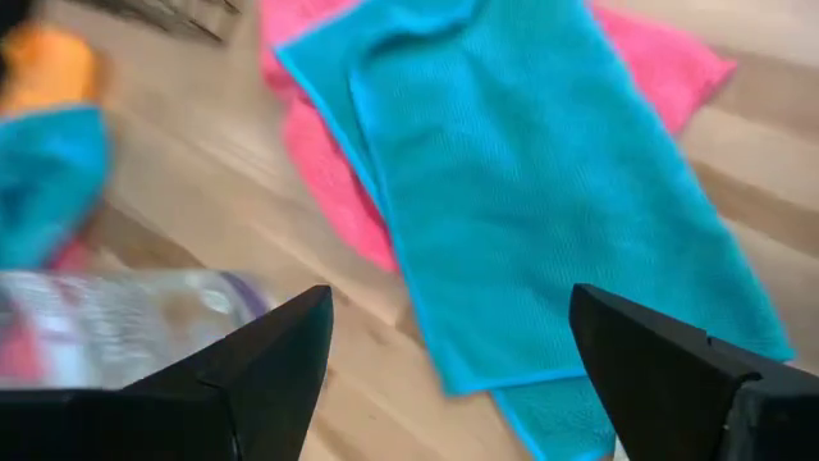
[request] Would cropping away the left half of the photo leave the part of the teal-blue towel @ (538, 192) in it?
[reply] yes
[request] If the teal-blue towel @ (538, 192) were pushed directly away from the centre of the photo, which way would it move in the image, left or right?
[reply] right
